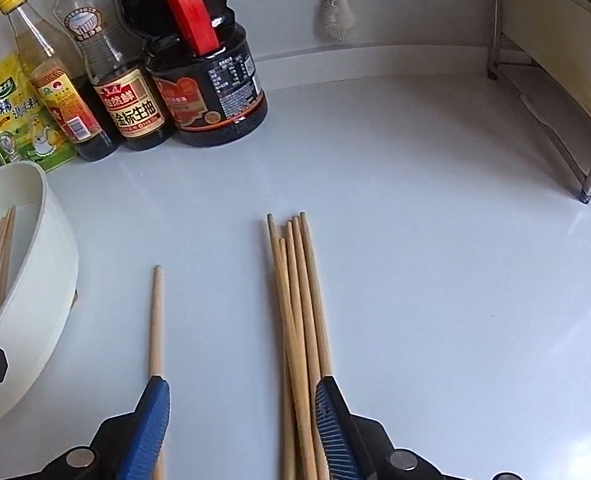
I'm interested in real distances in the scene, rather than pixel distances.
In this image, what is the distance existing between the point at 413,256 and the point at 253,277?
11.6 centimetres

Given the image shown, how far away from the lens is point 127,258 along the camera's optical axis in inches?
11.69

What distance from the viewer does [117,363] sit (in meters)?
0.24

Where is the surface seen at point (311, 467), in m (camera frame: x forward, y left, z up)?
(0.174, -0.012, -0.121)

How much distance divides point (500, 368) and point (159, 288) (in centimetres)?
25.0

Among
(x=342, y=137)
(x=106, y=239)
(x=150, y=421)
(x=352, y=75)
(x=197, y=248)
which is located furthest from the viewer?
(x=352, y=75)

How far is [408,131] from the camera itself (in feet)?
1.12

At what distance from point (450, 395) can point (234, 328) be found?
147 millimetres

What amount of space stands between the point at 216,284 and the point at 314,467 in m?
0.15

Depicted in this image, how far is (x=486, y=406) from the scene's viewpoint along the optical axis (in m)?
0.19

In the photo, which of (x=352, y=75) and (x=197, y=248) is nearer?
(x=197, y=248)

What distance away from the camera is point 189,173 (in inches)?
13.87

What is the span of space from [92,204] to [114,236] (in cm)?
7.2

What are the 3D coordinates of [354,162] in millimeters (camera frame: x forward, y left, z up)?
(324, -53, 69)

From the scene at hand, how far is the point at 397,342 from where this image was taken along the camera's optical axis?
0.22 m

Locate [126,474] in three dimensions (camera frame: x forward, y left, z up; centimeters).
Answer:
(6.3, 3.6, -5.0)

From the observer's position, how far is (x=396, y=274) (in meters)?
0.25

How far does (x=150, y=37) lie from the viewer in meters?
0.28

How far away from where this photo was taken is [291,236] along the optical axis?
10.90 inches

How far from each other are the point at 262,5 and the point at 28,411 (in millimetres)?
455

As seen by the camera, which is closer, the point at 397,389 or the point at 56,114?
the point at 397,389

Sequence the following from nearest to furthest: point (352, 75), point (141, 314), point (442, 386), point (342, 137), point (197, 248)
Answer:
point (442, 386), point (141, 314), point (197, 248), point (342, 137), point (352, 75)

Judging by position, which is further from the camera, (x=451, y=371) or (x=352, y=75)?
(x=352, y=75)
